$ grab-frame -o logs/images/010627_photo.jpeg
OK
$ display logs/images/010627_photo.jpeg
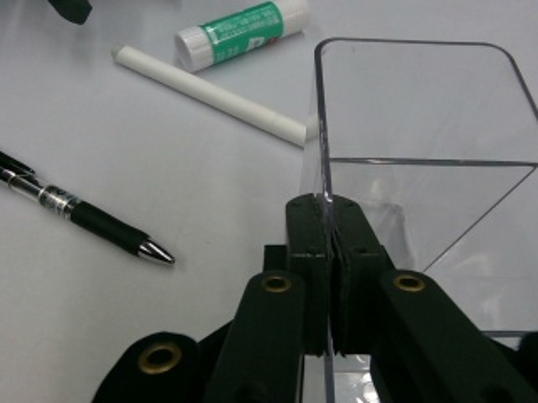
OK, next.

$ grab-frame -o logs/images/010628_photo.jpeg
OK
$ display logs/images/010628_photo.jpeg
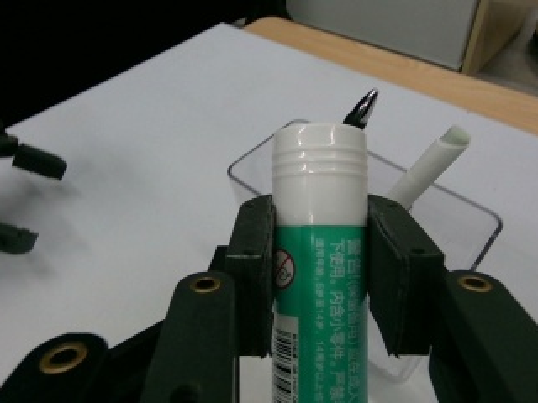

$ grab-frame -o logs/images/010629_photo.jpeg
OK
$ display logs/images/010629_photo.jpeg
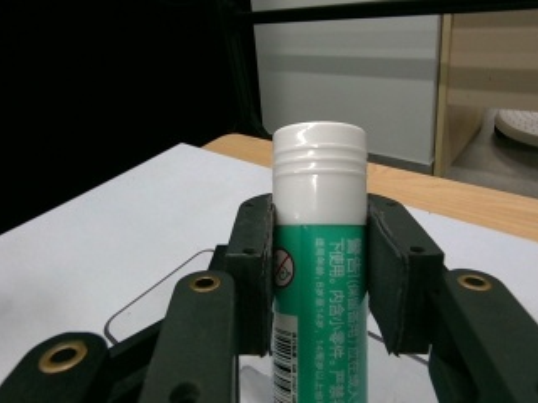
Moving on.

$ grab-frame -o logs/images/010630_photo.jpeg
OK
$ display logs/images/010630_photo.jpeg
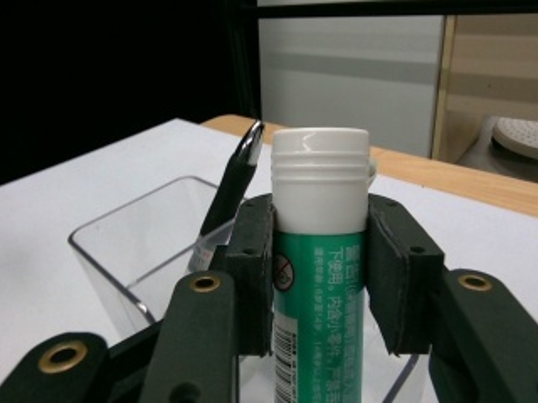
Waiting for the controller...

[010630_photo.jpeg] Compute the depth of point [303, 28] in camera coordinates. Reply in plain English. The depth at point [303, 28] is 156 cm.
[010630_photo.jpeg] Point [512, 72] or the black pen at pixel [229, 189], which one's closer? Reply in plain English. Between the black pen at pixel [229, 189] and point [512, 72], the one closer to the camera is the black pen at pixel [229, 189].
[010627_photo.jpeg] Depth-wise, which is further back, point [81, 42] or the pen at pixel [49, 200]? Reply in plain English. Checking point [81, 42] against the pen at pixel [49, 200], the farther from the camera turns out to be point [81, 42].
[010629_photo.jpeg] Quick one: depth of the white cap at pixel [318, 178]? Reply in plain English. The white cap at pixel [318, 178] appears at a camera distance of 9 cm.
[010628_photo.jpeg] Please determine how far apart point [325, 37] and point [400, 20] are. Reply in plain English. Straight-line distance, point [325, 37] to point [400, 20]: 111 cm.
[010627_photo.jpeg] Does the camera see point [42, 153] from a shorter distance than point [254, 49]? Yes.
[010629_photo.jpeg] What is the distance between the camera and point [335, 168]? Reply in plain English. Looking through the camera, point [335, 168] is about 9 cm away.
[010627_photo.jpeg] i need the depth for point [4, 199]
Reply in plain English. Point [4, 199] sits 19 cm from the camera.
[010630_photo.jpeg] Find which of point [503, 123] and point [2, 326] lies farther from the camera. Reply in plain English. From the camera's viewpoint, the farther of point [503, 123] and point [2, 326] is point [503, 123].
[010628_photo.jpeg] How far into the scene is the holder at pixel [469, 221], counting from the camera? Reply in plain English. The holder at pixel [469, 221] sits 26 cm from the camera.
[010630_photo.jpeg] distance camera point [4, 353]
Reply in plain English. From the lens, point [4, 353] is about 23 cm away.
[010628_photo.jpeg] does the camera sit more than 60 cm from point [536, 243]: No.
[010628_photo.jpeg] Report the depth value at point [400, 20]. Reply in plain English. The camera is separated from point [400, 20] by 145 cm.
